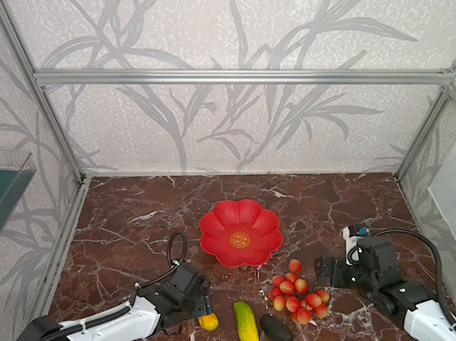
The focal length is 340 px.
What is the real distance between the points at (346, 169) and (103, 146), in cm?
89.7
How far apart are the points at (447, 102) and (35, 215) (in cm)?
128.2
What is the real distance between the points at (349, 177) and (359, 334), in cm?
58.2
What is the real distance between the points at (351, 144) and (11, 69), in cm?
106.6
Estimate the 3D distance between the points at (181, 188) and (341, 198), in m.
0.56
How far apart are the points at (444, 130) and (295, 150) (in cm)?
46.1
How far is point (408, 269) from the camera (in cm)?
99.8
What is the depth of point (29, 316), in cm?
95.5
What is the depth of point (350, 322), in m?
0.90
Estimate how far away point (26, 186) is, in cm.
76.4
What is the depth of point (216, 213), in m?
1.08
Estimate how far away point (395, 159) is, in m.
1.24
